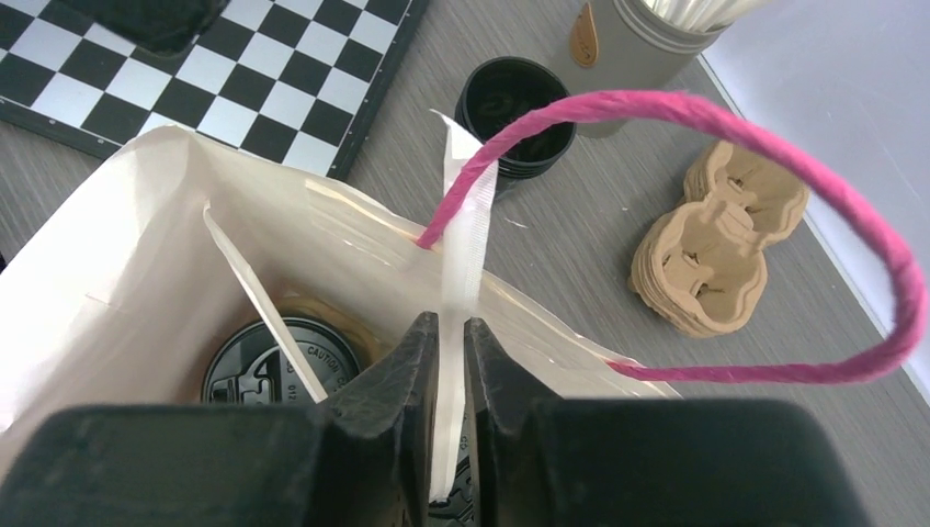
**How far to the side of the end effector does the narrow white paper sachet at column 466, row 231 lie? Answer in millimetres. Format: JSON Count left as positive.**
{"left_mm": -5}

